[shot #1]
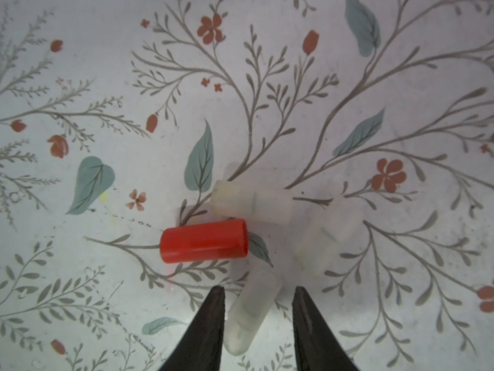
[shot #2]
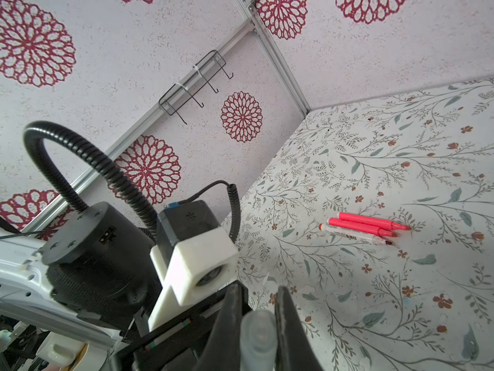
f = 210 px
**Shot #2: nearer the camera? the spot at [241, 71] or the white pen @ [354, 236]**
the white pen @ [354, 236]

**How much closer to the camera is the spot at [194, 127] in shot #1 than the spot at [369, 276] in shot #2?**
205 mm

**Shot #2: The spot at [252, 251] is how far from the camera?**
roughly 519 mm

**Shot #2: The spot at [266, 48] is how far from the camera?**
roughly 755 mm

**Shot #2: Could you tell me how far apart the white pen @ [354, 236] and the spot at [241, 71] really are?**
roughly 642 mm

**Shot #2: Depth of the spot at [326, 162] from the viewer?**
roughly 545 mm

